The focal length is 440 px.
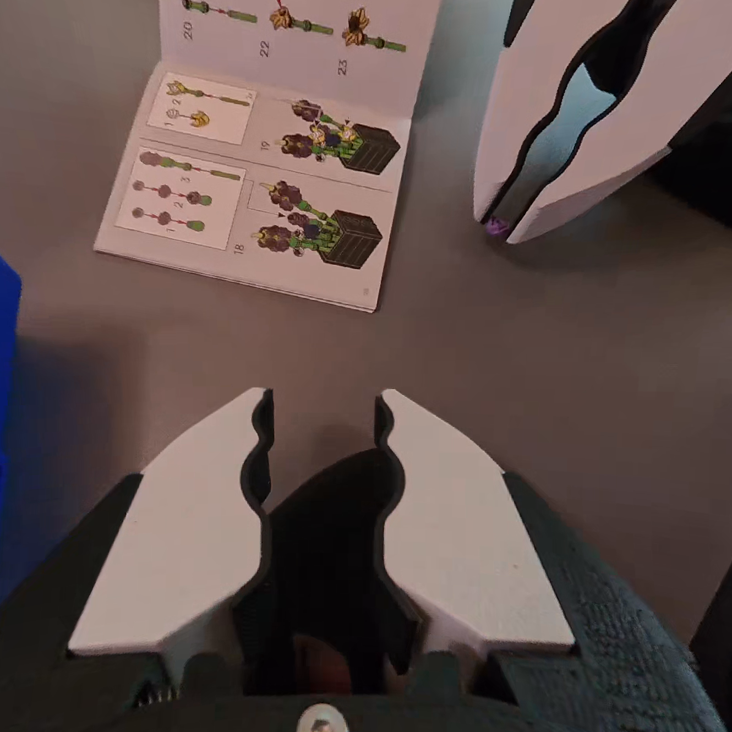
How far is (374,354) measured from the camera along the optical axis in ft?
0.615

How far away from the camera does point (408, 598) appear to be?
0.212 ft

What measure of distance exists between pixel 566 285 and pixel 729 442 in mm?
94

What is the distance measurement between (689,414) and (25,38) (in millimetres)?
343

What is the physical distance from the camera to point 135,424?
0.160m

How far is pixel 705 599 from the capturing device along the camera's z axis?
0.563 feet

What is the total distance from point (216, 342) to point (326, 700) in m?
0.151

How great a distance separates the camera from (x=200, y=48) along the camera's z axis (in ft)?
0.716

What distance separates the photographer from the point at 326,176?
8.31 inches

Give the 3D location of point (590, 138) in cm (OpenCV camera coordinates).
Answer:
(7.5, -7.5, 17.2)

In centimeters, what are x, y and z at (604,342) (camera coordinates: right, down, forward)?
(10.2, -0.8, 20.7)

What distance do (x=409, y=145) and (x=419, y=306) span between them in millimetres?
84

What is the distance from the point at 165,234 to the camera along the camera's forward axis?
0.625 ft

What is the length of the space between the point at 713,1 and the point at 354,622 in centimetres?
21.3

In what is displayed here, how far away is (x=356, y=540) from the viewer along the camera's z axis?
144 mm

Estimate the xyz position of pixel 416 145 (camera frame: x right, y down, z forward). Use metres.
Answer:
(0.022, -0.101, 0.230)

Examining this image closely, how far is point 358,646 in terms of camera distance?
0.131 m
